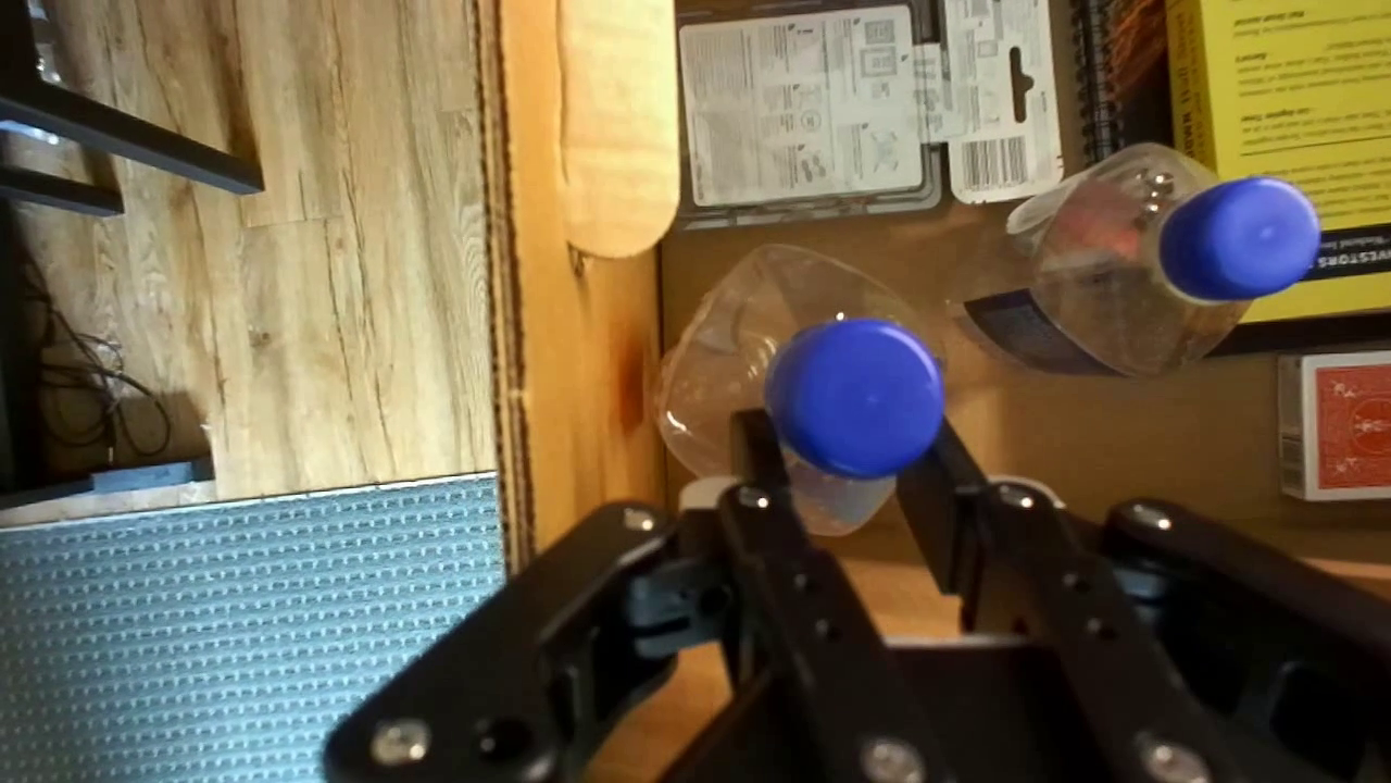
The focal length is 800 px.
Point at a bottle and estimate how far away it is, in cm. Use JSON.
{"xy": [1137, 262], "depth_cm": 22.3}
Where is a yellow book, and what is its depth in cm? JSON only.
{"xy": [1277, 61], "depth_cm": 33.0}
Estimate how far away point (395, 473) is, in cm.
129.8
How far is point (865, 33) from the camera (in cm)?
35.4
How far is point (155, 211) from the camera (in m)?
1.29
